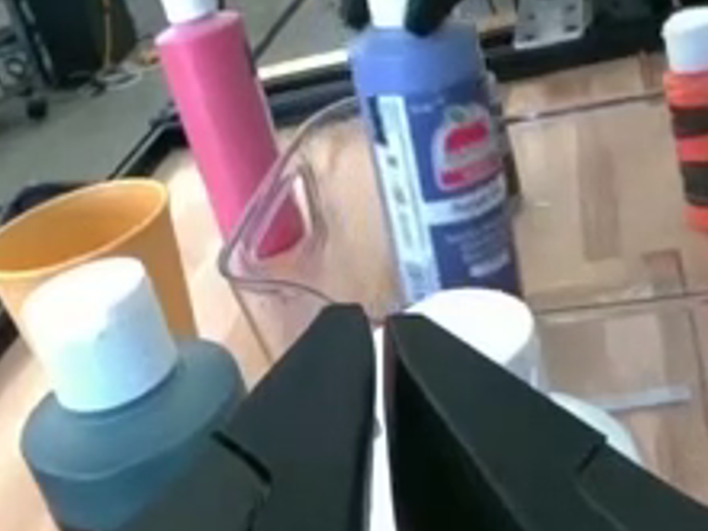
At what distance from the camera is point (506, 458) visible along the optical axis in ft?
0.25

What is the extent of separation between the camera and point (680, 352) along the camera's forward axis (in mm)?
305

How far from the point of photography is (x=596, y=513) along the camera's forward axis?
0.07 metres

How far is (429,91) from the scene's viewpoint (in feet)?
1.22

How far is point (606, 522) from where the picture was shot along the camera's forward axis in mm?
66
